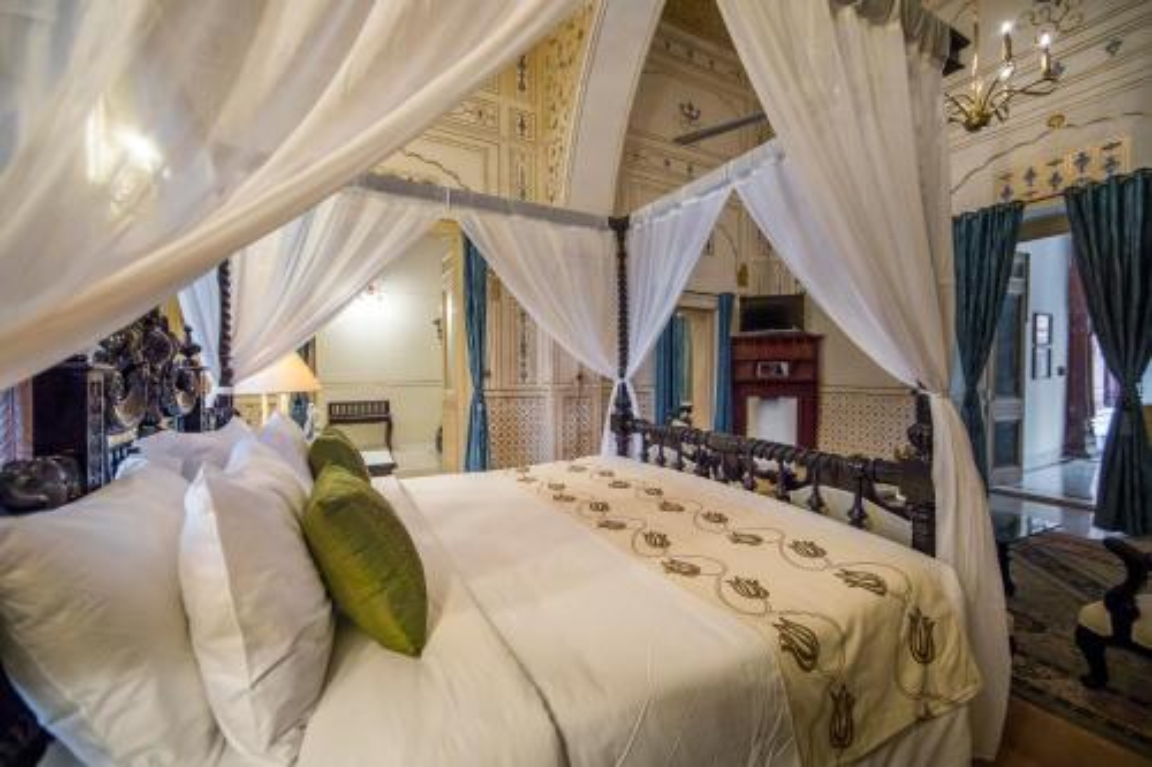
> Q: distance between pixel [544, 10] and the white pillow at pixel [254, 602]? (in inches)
44.9 inches
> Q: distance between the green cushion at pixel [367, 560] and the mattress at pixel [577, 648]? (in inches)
17.1 inches
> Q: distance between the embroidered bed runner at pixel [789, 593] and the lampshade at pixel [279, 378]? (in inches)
99.0 inches
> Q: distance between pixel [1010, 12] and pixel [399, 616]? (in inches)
181.1 inches
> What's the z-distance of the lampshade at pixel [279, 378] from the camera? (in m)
2.867 meters
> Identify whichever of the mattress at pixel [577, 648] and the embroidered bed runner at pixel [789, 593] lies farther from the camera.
The embroidered bed runner
